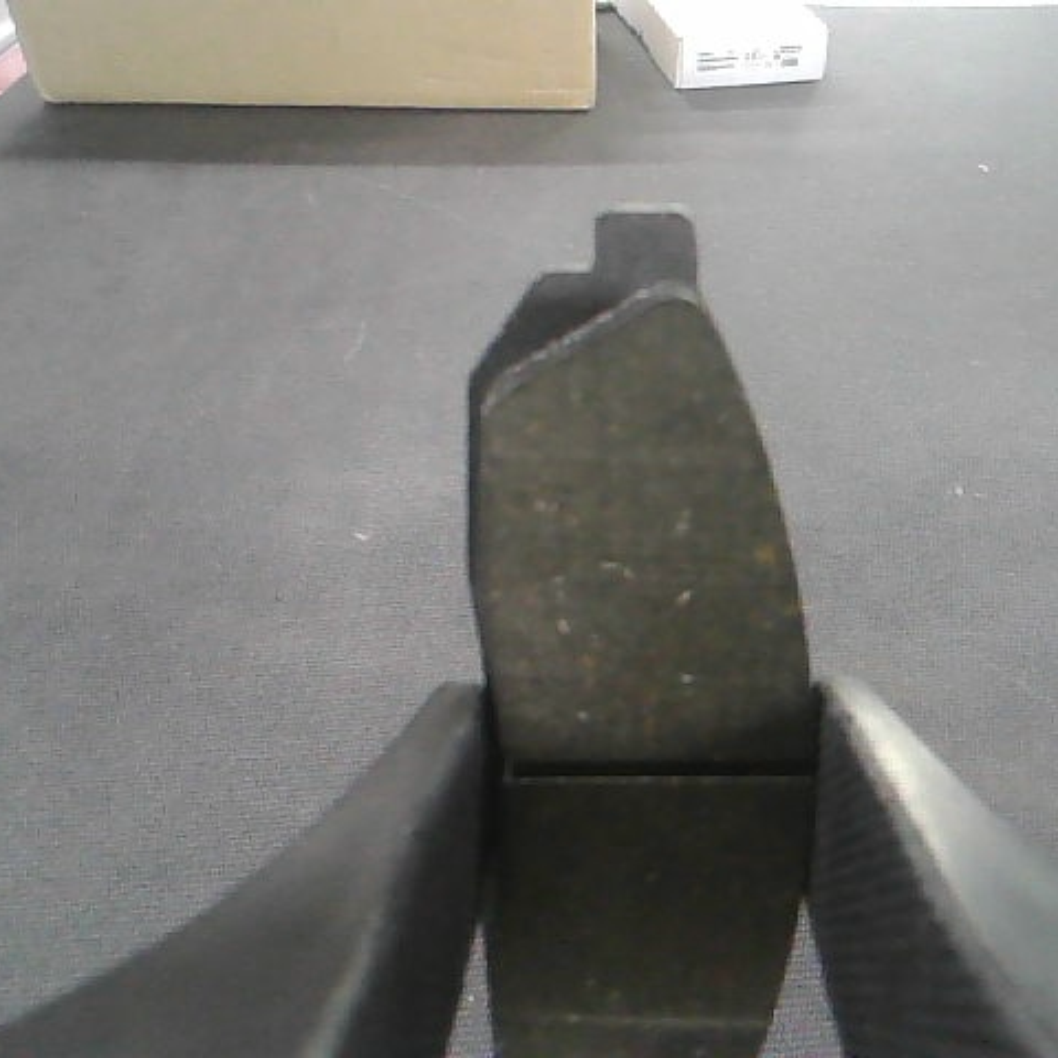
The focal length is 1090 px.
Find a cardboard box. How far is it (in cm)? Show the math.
Position in the image: (289, 54)
Endpoints: (25, 55), (594, 55)
Apparent size = 594 - 25 = 569 px
Physical size ~ 45.1 cm
Distance = focal length * physical size / apparent size = 1090 * 45.1 / 569 = 86.4 cm
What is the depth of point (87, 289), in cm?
65.9
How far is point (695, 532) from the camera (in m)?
0.113
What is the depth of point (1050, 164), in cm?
85.4
